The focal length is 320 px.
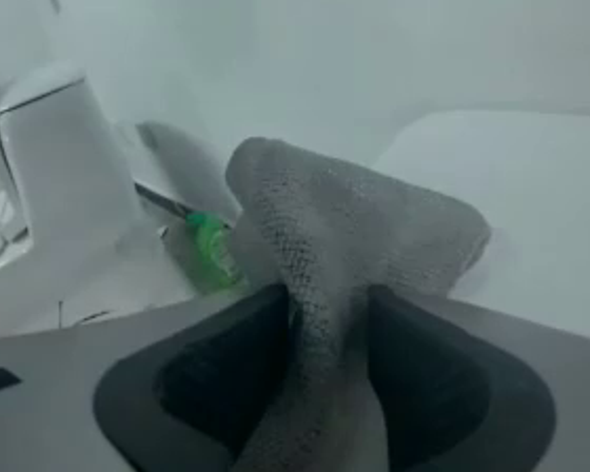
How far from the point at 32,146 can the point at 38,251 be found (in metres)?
0.199

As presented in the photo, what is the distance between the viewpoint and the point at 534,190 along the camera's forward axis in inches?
5.58

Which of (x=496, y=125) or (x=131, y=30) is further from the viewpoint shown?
(x=131, y=30)

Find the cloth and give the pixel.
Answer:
(342, 220)

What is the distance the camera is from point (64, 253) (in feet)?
1.919

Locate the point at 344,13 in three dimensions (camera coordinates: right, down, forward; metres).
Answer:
(0.054, -0.247, 0.295)

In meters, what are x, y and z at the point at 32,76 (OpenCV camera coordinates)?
(-0.509, -0.256, 0.465)

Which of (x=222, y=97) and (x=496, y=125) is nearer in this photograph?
(x=496, y=125)

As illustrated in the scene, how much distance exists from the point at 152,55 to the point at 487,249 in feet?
2.492

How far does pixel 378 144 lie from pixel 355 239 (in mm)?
326

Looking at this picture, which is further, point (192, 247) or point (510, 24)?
point (192, 247)

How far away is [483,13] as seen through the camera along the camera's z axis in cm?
20.9

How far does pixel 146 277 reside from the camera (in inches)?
30.56

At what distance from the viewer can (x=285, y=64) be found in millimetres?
407

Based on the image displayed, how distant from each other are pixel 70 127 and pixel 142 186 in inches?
35.70

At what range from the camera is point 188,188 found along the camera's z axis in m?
0.996

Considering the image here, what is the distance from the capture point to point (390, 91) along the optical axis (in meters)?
0.335

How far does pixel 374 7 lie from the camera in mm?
269
